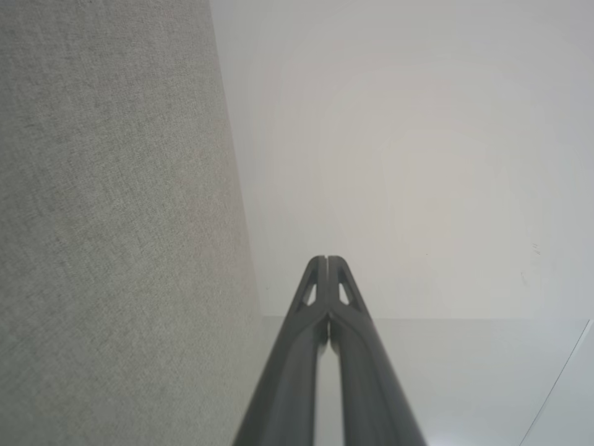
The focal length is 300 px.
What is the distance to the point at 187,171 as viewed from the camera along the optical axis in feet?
0.89

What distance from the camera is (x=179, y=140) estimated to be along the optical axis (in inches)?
10.13

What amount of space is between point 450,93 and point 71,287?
1.672 ft

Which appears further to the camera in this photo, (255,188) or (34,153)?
(255,188)

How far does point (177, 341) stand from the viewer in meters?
0.26

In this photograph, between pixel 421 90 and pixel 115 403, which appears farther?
pixel 421 90

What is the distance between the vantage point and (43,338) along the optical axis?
0.15m

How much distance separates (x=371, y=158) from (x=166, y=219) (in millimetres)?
386

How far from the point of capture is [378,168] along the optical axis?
0.54 meters

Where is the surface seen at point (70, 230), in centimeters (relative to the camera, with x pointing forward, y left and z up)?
(16.3, 11.3, -0.4)

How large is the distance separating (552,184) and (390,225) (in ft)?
0.96

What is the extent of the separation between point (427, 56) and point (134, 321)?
49.0cm

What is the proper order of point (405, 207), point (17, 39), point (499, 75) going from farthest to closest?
point (405, 207), point (499, 75), point (17, 39)

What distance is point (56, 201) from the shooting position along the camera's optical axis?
15.4cm

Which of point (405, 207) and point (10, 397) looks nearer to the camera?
point (10, 397)

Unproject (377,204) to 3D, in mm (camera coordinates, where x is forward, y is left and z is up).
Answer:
(569, -154, 37)

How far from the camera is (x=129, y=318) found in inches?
7.96

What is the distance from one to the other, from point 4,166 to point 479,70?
0.53 meters

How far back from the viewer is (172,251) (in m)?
0.25

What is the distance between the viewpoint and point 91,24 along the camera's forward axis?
0.560 ft

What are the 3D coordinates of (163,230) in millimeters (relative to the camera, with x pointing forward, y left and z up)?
(235, 97, -5)

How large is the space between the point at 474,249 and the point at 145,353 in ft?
1.90

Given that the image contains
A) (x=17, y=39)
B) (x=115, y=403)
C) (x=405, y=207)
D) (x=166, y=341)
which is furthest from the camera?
(x=405, y=207)
